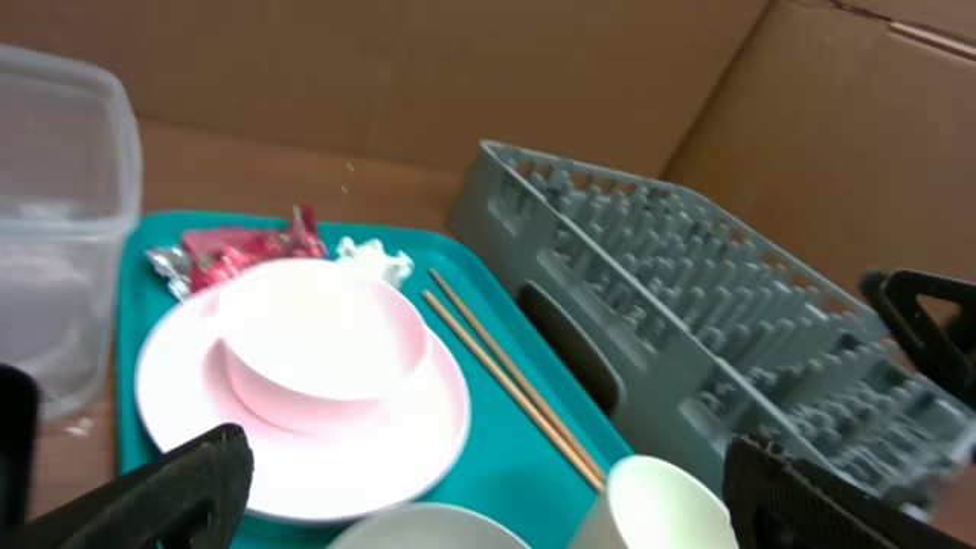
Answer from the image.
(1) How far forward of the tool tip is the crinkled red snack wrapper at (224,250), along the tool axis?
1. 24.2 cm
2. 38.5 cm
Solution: 1
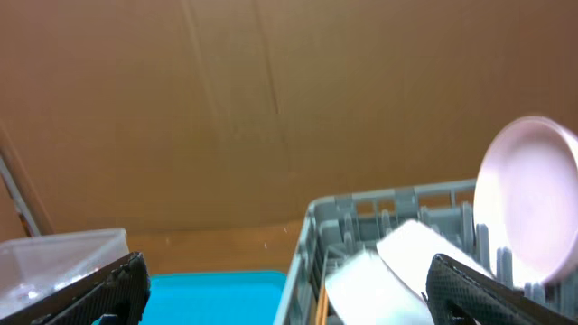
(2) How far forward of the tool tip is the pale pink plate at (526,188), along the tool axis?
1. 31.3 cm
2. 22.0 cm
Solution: 2
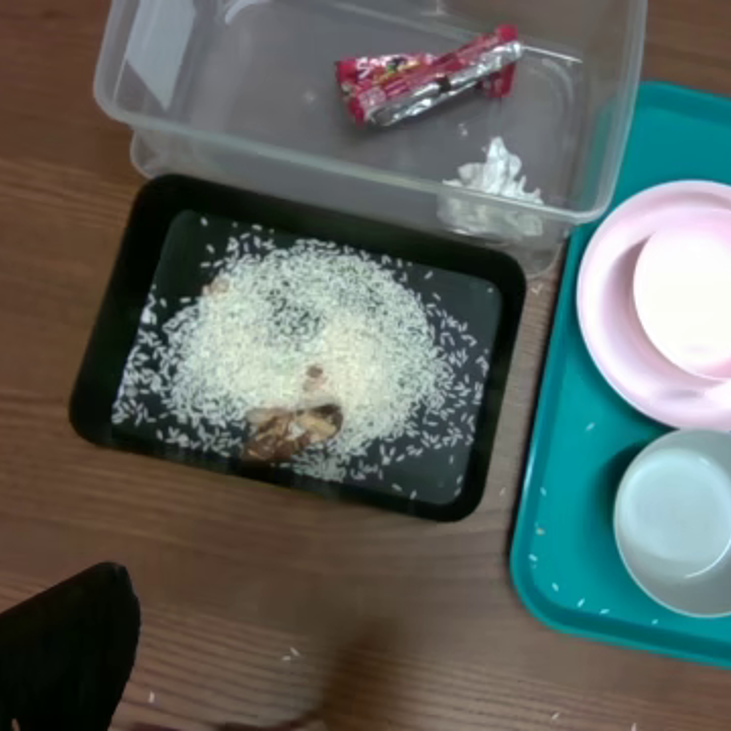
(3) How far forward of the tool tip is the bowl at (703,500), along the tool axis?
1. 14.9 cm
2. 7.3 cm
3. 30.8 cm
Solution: 3
